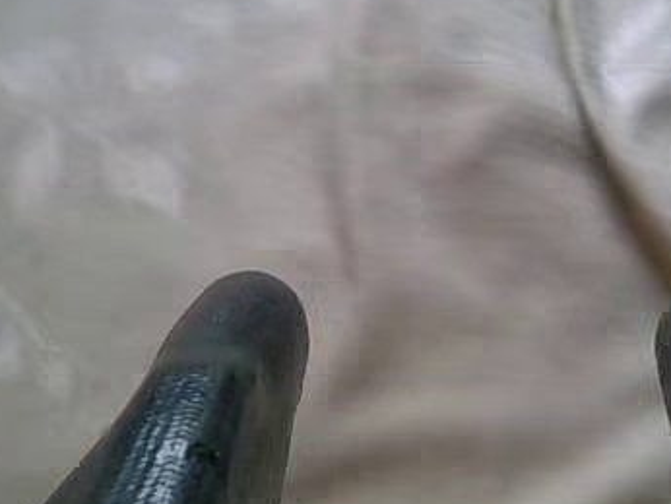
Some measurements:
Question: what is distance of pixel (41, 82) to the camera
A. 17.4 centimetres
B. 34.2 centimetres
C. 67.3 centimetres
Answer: B.

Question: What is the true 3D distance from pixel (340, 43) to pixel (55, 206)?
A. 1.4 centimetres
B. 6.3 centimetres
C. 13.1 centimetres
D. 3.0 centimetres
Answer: C.

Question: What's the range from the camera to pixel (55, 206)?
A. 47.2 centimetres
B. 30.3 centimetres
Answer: B.

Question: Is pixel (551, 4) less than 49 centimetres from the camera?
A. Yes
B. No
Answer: A.

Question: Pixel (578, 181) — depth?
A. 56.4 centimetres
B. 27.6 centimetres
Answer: B.

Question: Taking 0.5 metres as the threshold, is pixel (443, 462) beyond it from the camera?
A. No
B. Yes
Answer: A.

